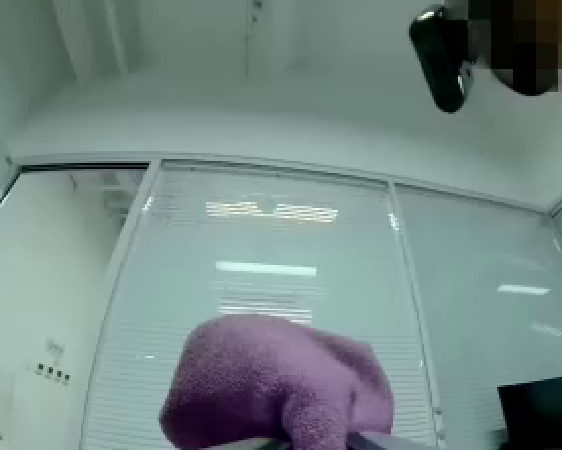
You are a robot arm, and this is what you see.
The camera depth at pixel (268, 221) is 5 ft.
Depth comparison of the cloth at (287, 382) and pixel (59, 122): the farther is pixel (59, 122).
The 3D distance between the cloth at (287, 382) and pixel (519, 160) comes to 9 ft.
In camera coordinates, pixel (77, 79) has a depth of 7 ft.
Pixel (519, 160) sits 7 ft from the camera.
The estimated depth of pixel (213, 26) from the camera is 7 ft.
As the crow flies, pixel (114, 91) to pixel (268, 221) is 5 ft.
Seen from the camera, pixel (203, 93) lies at a depth of 7 ft.
